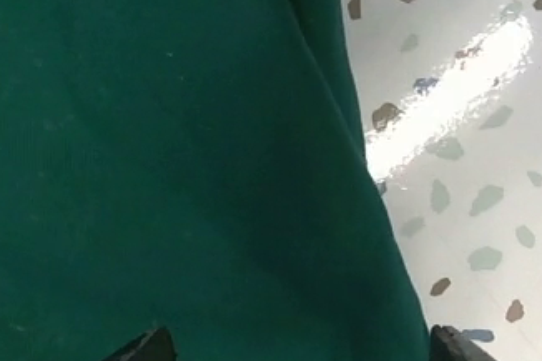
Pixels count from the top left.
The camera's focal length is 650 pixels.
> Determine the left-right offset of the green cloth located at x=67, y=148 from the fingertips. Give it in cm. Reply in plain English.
Relative to the jaws, the side-to-side position of the green cloth located at x=67, y=148 is 7.6 centimeters left.
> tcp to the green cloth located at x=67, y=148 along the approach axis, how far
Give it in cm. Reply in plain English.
The green cloth located at x=67, y=148 lies ahead of the gripper tips, along the gripper axis, by 7.3 centimeters.
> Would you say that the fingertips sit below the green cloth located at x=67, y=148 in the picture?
Yes.
